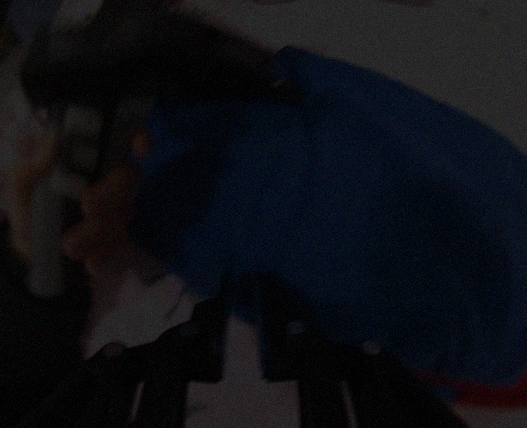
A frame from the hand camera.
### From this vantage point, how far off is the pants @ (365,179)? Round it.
Somewhere near 0.13 meters.

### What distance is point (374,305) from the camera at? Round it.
About 0.11 meters.

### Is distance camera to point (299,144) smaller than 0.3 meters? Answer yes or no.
yes

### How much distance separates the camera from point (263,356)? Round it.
Approximately 0.07 meters.

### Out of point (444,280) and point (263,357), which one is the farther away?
I think point (444,280).

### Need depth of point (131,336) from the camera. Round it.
Its depth is about 0.13 meters.

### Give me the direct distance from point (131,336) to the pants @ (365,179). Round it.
Around 0.18 meters.

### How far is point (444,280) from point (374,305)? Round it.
Straight line: 0.04 meters.

